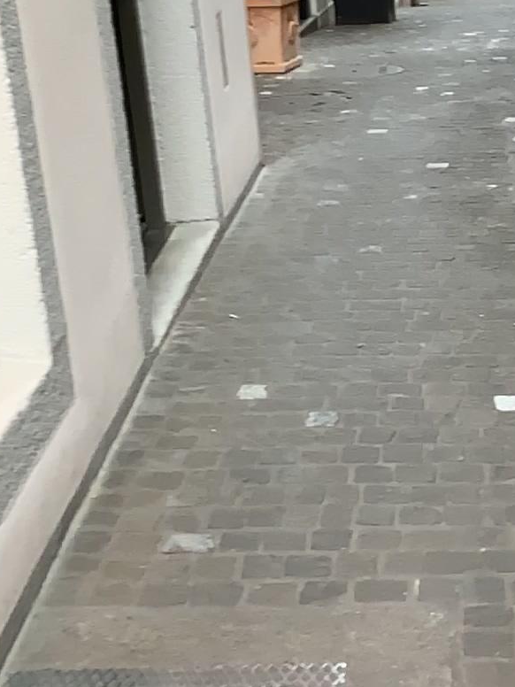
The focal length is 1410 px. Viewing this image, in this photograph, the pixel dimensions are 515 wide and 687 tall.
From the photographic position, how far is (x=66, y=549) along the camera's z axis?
3.15 m

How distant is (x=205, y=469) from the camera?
3.48 meters

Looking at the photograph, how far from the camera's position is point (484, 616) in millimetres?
2741

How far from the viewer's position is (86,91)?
11.7ft

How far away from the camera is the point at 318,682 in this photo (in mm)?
2568

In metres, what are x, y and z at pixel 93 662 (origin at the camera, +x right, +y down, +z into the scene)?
(-0.31, 0.59, 2.70)

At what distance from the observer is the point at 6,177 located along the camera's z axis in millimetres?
3049

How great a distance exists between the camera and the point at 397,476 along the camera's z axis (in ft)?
11.0

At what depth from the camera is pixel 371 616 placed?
2.77 meters

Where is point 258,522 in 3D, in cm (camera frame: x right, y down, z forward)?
(0, 40, 318)

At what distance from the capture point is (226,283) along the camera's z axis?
4923mm
